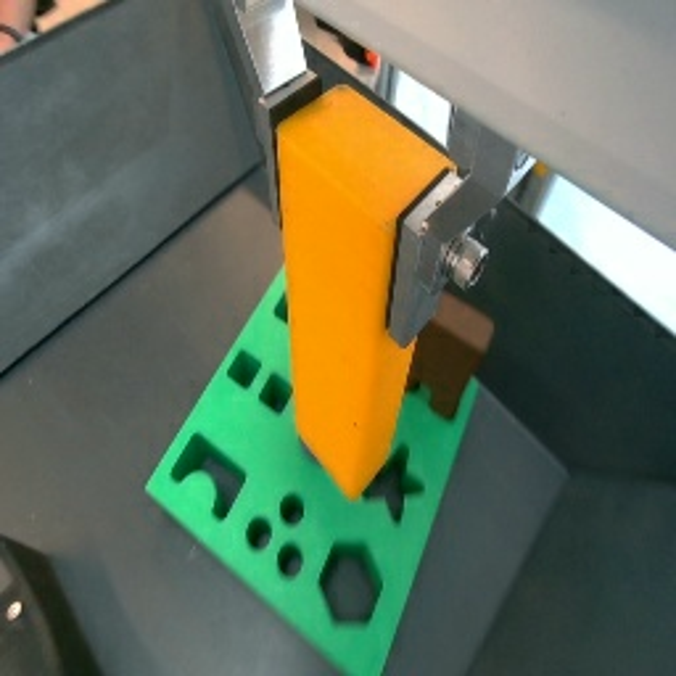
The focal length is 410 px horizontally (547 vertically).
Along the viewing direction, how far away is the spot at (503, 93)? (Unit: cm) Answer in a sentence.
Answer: The z-distance from the camera to the spot at (503, 93) is 7.1 centimetres.
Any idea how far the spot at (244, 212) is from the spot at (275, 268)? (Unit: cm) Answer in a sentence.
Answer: Taking depth into account, the spot at (244, 212) and the spot at (275, 268) are 8.6 centimetres apart.
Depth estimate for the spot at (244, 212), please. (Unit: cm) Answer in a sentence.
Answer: Looking through the camera, the spot at (244, 212) is about 56.4 centimetres away.
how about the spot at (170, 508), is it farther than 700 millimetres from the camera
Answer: no
